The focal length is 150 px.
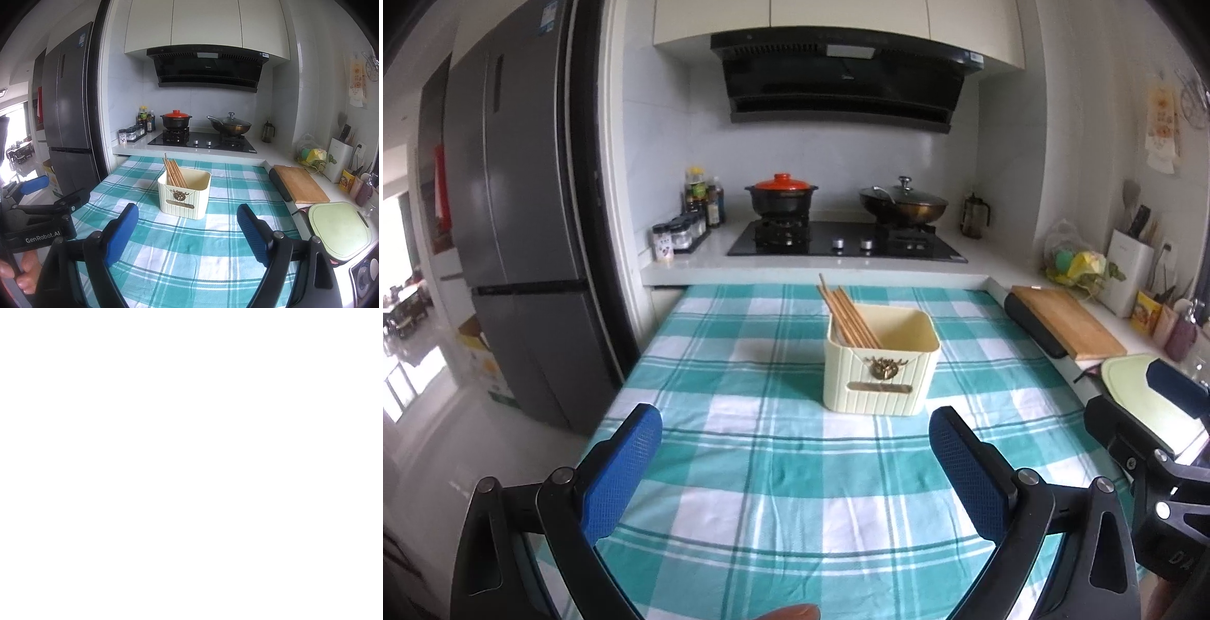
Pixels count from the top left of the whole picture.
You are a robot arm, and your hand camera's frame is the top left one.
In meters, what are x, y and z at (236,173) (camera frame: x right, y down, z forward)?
(0.269, 0.055, 0.759)

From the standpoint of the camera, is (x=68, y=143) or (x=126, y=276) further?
(x=68, y=143)

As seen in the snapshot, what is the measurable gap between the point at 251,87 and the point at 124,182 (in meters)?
1.220

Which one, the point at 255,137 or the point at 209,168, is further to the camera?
the point at 255,137

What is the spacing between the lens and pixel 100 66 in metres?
0.648

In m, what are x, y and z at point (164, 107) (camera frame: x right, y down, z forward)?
(-0.228, -0.552, 1.348)

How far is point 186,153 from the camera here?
87.5 cm

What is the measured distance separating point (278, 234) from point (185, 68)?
126.4 centimetres

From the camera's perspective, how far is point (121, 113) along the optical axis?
1.015m

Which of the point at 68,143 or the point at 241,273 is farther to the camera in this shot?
the point at 68,143

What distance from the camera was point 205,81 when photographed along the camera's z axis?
3.613 ft

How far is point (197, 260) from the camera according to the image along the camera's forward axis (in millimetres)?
331

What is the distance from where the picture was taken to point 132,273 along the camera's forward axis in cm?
27.7

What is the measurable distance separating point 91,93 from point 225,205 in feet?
3.345

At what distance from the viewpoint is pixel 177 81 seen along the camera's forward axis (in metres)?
1.140

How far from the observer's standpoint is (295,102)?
73.2 cm

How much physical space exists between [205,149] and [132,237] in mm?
695
